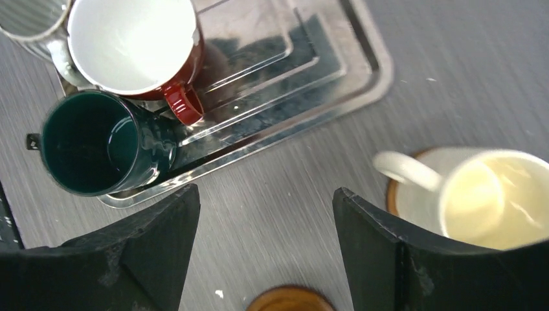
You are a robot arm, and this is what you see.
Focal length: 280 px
From the lens, the spot at <107, 189> is about 230 millimeters away.
From the lens, the spot at <526, 207> is about 210 millimeters away.
From the lens, the spot at <28, 129> is about 325 millimeters away.
From the lens, the spot at <395, 295> is about 77 millimeters away.
From the lens, the spot at <233, 243> is about 303 millimeters away.
From the lens, the spot at <116, 164> is about 303 millimeters away.
The z-distance from the camera to the spot at <452, 166> is 203 millimeters.
